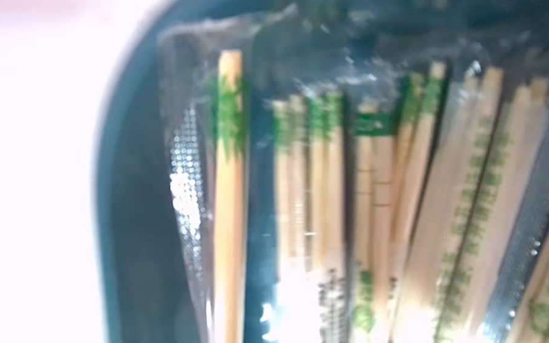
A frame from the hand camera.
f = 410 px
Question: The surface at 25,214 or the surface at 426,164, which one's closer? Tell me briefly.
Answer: the surface at 426,164

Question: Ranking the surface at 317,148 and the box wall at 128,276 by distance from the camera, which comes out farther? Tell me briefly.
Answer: Farther: the surface at 317,148

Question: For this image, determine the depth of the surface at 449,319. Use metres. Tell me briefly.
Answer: Roughly 0.120 m from the viewpoint.

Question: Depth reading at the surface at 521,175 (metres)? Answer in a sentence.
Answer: I'd say 0.108 m.

